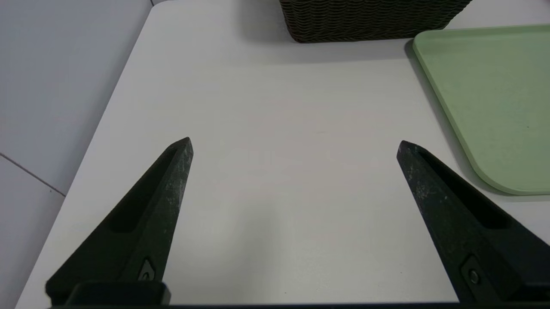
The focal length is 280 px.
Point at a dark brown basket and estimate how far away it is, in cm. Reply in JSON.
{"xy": [323, 20], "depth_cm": 38.3}
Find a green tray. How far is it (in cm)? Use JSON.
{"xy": [486, 63], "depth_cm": 37.2}
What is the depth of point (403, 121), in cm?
32.6
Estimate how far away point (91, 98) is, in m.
0.356
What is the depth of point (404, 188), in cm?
27.6
